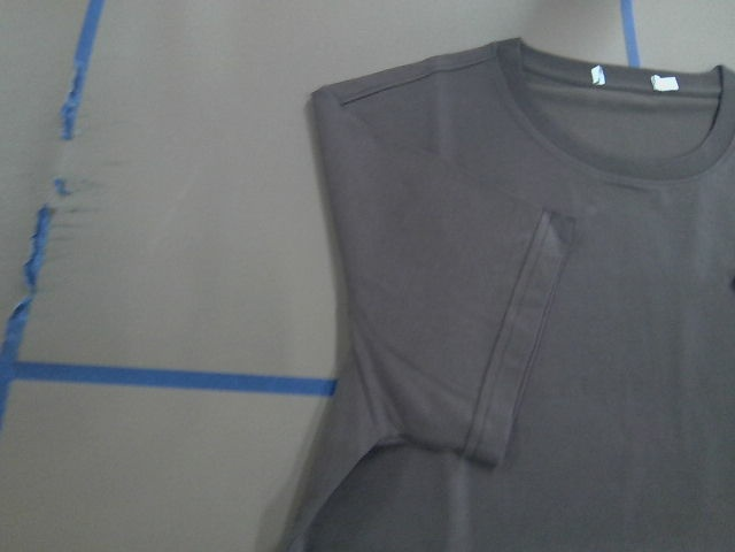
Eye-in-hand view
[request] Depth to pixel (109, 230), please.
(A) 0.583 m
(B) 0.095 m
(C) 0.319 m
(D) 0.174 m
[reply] (C) 0.319 m
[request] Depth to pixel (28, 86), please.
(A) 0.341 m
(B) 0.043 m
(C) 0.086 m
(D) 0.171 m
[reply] (A) 0.341 m
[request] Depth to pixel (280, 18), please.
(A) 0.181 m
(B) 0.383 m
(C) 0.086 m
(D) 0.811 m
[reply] (B) 0.383 m
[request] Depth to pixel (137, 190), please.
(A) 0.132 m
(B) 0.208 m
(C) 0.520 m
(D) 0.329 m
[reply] (D) 0.329 m
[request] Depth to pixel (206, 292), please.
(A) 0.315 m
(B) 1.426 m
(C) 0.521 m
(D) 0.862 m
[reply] (A) 0.315 m
